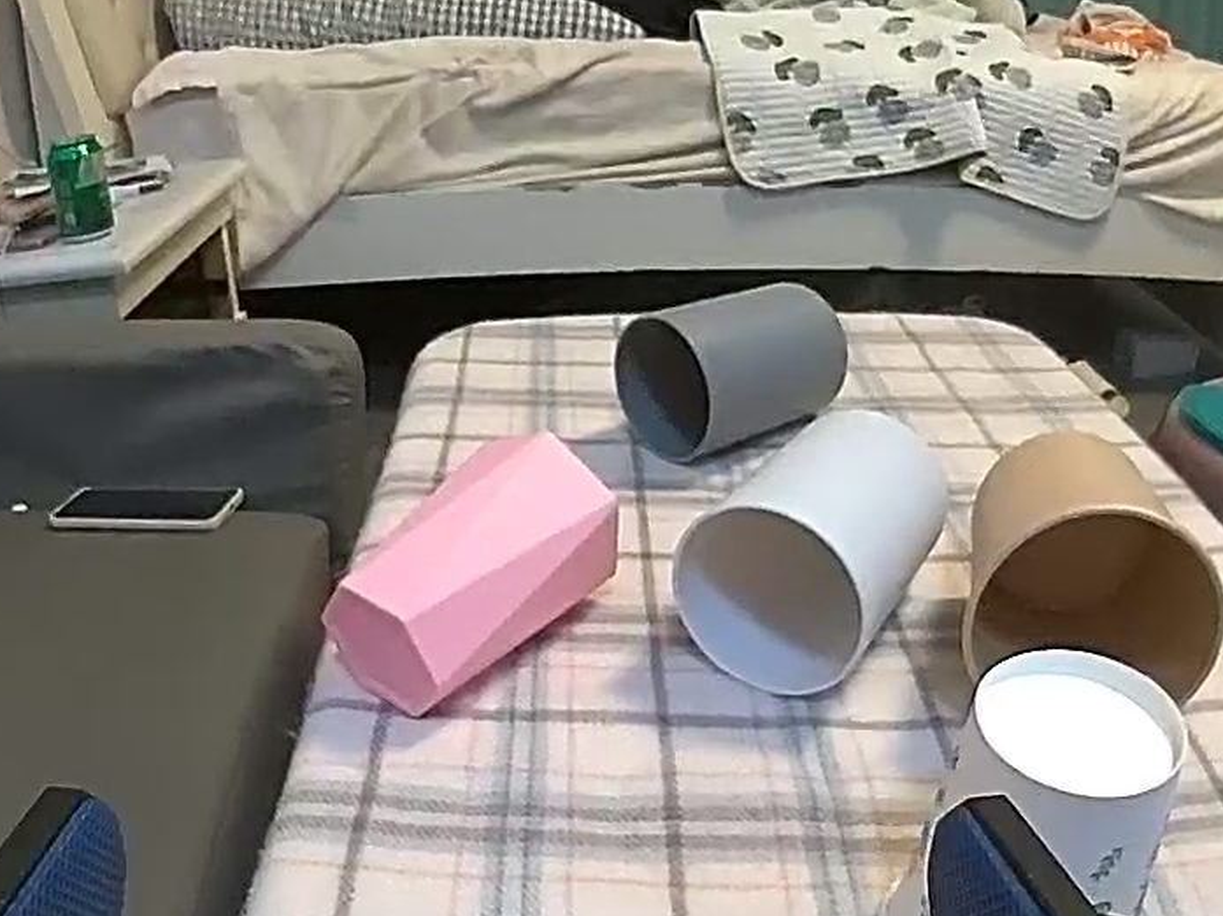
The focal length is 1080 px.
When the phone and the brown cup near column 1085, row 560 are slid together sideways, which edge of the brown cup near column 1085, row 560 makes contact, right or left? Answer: Left
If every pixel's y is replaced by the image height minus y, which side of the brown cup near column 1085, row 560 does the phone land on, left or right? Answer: Left
